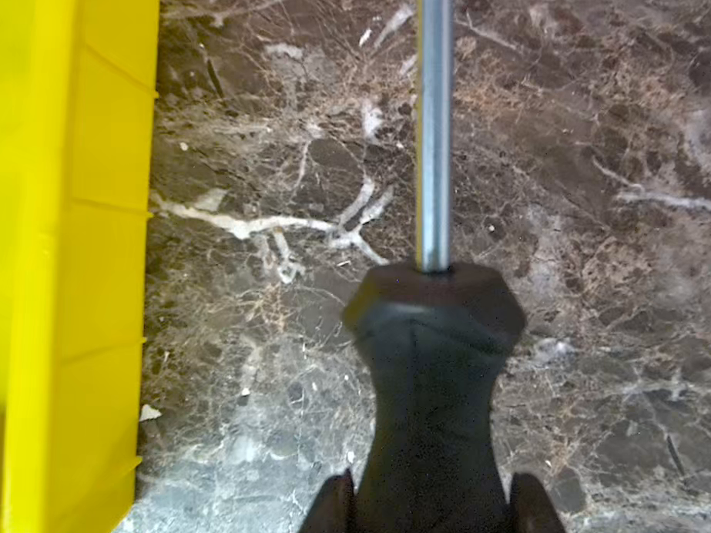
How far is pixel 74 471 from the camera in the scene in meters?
0.174

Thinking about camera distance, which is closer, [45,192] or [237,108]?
[45,192]

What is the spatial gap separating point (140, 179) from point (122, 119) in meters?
0.026

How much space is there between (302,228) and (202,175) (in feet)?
0.153

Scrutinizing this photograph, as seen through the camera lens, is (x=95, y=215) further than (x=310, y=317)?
No

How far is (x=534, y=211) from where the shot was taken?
0.712ft

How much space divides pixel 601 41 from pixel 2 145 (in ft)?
0.840

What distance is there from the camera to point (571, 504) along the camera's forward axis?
0.714ft

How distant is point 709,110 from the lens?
0.210 metres

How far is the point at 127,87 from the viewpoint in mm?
192

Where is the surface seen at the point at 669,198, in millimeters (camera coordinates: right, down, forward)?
(140, -28, 212)

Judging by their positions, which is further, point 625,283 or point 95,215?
point 625,283

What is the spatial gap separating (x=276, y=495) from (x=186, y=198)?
0.118m

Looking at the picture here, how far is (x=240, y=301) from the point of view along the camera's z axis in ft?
0.738

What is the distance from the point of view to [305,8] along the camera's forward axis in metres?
0.221

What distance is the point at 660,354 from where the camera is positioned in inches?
8.43

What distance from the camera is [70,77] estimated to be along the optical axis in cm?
15.2

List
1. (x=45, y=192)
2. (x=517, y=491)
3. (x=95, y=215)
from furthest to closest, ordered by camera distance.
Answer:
(x=95, y=215), (x=45, y=192), (x=517, y=491)

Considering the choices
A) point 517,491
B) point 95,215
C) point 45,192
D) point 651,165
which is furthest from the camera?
point 651,165

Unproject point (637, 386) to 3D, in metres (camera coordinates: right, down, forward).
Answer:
(0.121, 0.047, 0.215)

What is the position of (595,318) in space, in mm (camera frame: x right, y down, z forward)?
(104, 21, 216)

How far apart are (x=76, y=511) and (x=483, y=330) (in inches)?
6.23

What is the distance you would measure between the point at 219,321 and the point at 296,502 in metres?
0.074
